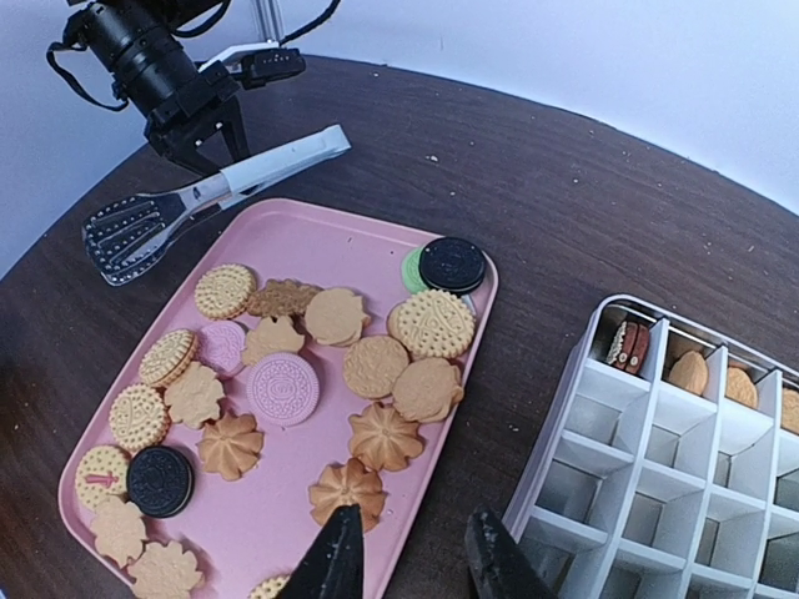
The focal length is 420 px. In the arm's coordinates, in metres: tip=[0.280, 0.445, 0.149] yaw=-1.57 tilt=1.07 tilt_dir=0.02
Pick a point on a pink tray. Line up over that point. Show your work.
Pink tray: at (247, 527)
Going straight down, the gripper lands at: (424, 552)
Offset right in the picture ≈ -0.099 m
Offset up in the picture ≈ 0.009 m
Picture right, in the arm's axes = (cos(yaw), sin(yaw)) = (cos(-1.57), sin(-1.57)) = (0.001, -1.000)
Picture up, in the arm's axes = (-sin(yaw), cos(yaw)) = (1.000, 0.001)
Move = offset right · picture right + offset up · picture up = -0.099 · (0.001, -1.000) + 0.009 · (1.000, 0.001) = (0.009, 0.099) m
New position = tip + move = (0.280, 0.445) + (0.009, 0.099) = (0.289, 0.544) m
Distance to move = √(0.009² + 0.099²) = 0.099 m
Lined up already (within 0.02 m)? 0.099 ≥ 0.02, so no
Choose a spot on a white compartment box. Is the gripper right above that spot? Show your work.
White compartment box: at (658, 489)
Going straight down, the gripper lands at: (424, 552)
Offset right in the picture ≈ 0.126 m
Offset up in the picture ≈ 0.016 m
Picture right, in the arm's axes = (cos(yaw), sin(yaw)) = (cos(-1.57), sin(-1.57)) = (0.001, -1.000)
Picture up, in the arm's axes = (-sin(yaw), cos(yaw)) = (1.000, 0.001)
Move = offset right · picture right + offset up · picture up = 0.126 · (0.001, -1.000) + 0.016 · (1.000, 0.001) = (0.016, -0.126) m
New position = tip + move = (0.280, 0.445) + (0.016, -0.126) = (0.296, 0.319) m
Distance to move = √(0.016² + (-0.126)²) = 0.127 m
Lined up (within 0.02 m)? 0.127 ≥ 0.02, so no
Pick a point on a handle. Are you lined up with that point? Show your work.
Handle: at (256, 174)
Going straight down, the gripper lands at: (424, 552)
Offset right in the picture ≈ -0.118 m
Offset up in the picture ≈ 0.243 m
Picture right, in the arm's axes = (cos(yaw), sin(yaw)) = (cos(-1.57), sin(-1.57)) = (0.001, -1.000)
Picture up, in the arm's axes = (-sin(yaw), cos(yaw)) = (1.000, 0.001)
Move = offset right · picture right + offset up · picture up = -0.118 · (0.001, -1.000) + 0.243 · (1.000, 0.001) = (0.243, 0.118) m
New position = tip + move = (0.280, 0.445) + (0.243, 0.118) = (0.523, 0.563) m
Distance to move = √(0.243² + 0.118²) = 0.270 m
Lined up (within 0.02 m)? 0.270 ≥ 0.02, so no
